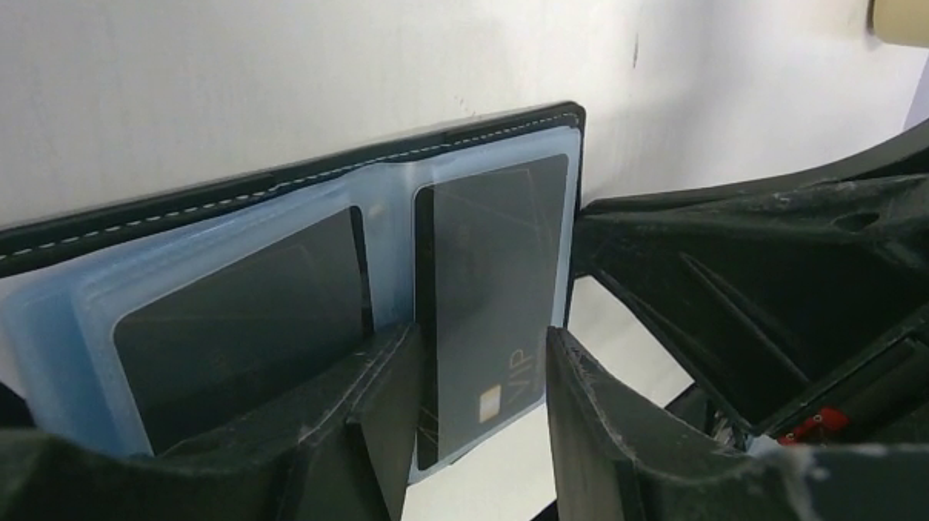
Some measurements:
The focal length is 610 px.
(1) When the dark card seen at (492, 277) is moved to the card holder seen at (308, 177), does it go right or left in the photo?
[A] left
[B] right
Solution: A
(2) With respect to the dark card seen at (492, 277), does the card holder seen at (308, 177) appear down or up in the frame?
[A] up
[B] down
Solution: A
